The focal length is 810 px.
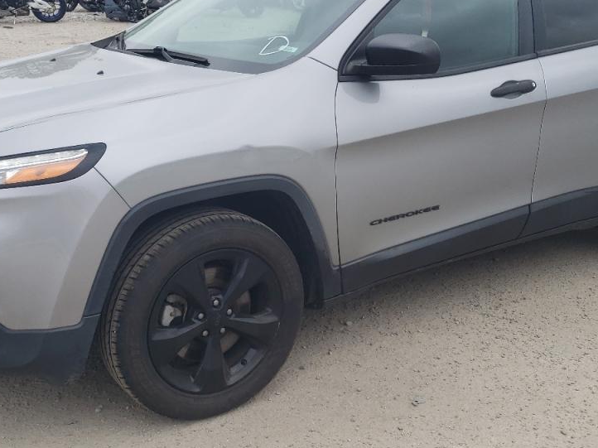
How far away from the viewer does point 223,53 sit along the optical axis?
3325 millimetres

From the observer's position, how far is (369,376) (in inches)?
132

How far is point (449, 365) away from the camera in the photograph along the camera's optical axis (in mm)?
3433

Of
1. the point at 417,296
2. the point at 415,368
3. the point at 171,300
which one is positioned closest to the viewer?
the point at 171,300

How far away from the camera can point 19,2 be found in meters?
15.3

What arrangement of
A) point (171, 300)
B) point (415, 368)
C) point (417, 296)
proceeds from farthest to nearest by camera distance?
point (417, 296), point (415, 368), point (171, 300)

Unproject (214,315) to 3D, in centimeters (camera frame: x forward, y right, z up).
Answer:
(285, -30, -32)

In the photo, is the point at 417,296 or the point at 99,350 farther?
the point at 417,296

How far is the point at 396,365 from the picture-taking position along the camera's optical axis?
11.3 ft

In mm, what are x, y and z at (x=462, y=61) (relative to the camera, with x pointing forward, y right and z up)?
(3439, 698, 693)

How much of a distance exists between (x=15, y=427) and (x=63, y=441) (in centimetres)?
22

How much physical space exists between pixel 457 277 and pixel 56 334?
234 cm

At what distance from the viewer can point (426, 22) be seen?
3360mm

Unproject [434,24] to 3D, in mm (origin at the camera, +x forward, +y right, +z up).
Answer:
(3388, 570, 841)

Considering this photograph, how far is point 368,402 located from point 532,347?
0.88 m

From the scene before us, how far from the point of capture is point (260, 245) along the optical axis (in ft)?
9.47

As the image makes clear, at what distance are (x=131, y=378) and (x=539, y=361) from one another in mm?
1739

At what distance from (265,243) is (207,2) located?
1.55 m

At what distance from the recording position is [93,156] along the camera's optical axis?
2.57m

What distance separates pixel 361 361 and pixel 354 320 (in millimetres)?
402

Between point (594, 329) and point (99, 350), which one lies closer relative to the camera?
point (99, 350)

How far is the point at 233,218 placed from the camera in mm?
2844
